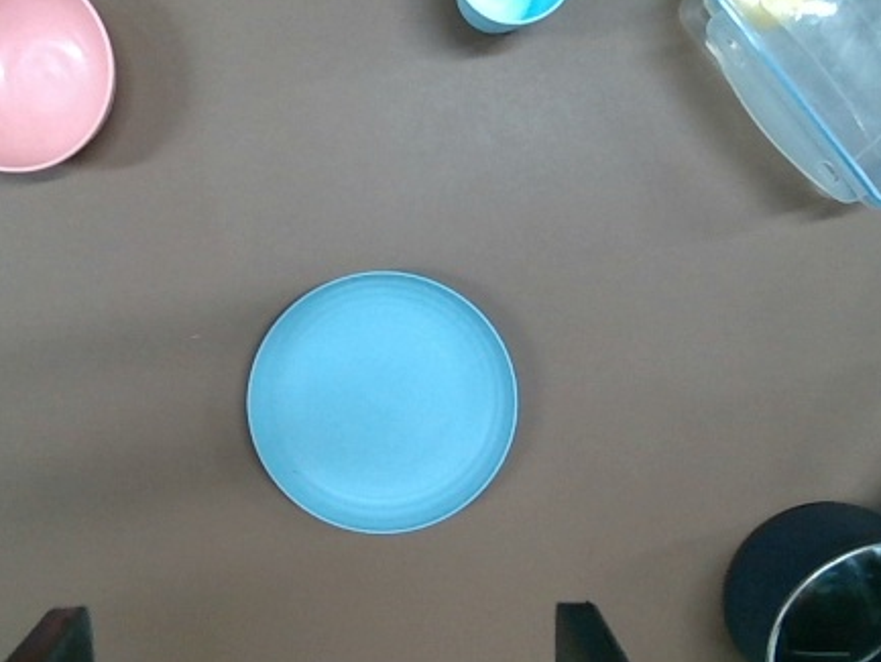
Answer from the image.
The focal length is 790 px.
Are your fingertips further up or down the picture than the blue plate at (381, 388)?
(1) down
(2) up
(1)
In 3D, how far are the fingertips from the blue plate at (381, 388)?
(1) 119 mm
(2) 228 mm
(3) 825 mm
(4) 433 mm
(4)
